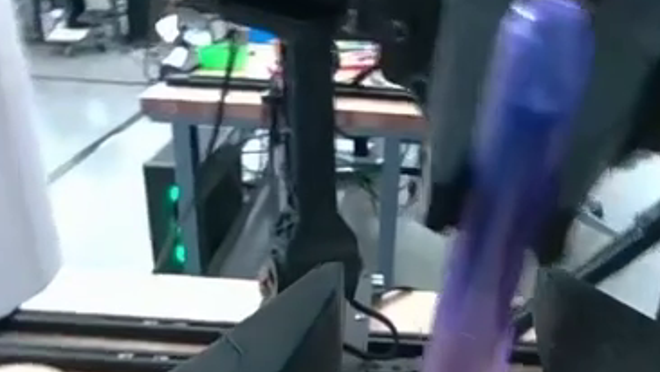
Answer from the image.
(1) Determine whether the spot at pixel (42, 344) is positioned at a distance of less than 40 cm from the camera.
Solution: No
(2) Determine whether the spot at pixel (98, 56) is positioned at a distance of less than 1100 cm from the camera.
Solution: Yes
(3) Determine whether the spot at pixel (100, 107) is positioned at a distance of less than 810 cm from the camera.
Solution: Yes
